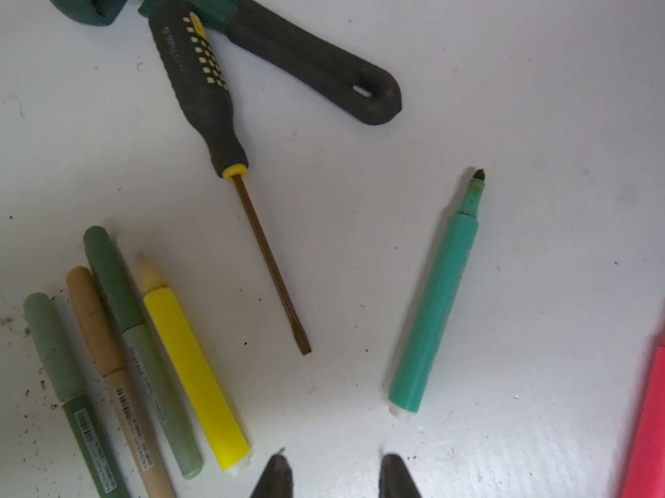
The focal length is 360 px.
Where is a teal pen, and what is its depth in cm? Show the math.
Location: (434, 307)
Edges: (400, 408), (479, 170)
Apparent size = sqrt((479 - 400)^2 + (408 - 170)^2) = 251 px
True size ≈ 11.6 cm
Depth = focal length * true size / apparent size = 360 * 11.6 / 251 = 16.6 cm
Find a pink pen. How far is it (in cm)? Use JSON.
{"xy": [656, 452], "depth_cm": 15.9}
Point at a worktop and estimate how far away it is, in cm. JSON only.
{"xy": [550, 88], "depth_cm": 19.0}
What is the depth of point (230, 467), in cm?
17.7
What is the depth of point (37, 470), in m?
0.20
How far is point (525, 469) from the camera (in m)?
0.17
